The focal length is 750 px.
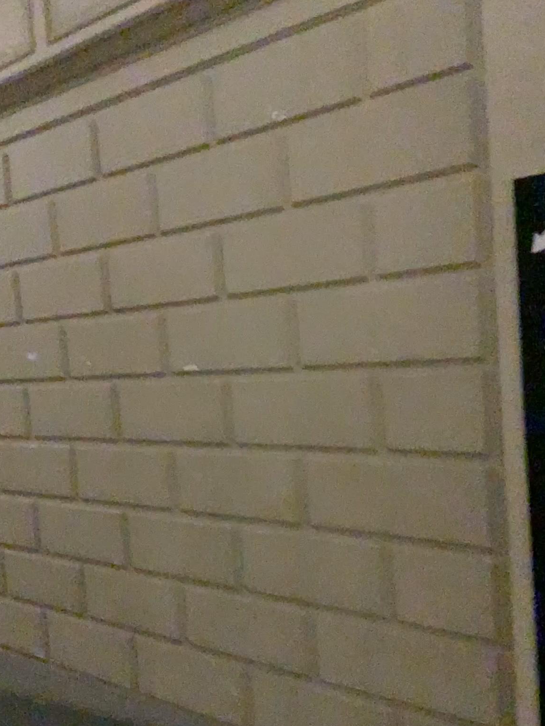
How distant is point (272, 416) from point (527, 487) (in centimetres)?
99

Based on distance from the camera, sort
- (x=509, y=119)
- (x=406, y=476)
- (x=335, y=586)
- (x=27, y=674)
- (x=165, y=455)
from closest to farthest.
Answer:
1. (x=509, y=119)
2. (x=406, y=476)
3. (x=335, y=586)
4. (x=165, y=455)
5. (x=27, y=674)

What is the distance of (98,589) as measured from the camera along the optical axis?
3.41 metres

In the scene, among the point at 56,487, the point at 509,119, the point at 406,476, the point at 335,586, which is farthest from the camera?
the point at 56,487

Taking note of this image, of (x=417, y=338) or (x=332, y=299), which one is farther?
(x=332, y=299)

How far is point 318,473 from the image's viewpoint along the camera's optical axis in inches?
103

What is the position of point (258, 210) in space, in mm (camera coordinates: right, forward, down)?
(-52, 2711, -543)

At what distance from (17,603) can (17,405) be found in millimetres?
1049

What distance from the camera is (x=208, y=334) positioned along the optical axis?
289 cm

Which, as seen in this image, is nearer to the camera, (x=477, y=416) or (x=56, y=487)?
(x=477, y=416)

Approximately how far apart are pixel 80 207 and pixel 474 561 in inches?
87.1

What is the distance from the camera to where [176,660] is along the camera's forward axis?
10.2 ft

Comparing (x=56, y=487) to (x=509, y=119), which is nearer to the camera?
(x=509, y=119)

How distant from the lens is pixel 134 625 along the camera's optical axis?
3.27 m

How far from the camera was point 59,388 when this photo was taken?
3493 mm

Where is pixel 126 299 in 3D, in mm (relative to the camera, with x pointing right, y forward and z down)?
(-613, 3168, -267)

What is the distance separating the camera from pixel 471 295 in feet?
7.37

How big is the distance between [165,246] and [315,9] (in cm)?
102

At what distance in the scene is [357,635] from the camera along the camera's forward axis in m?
2.54

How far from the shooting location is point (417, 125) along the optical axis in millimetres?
2317

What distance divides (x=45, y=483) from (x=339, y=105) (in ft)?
7.37

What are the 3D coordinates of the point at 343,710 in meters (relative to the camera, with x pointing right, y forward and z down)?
(0.25, 2.60, 1.21)

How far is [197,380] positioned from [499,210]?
1311 mm
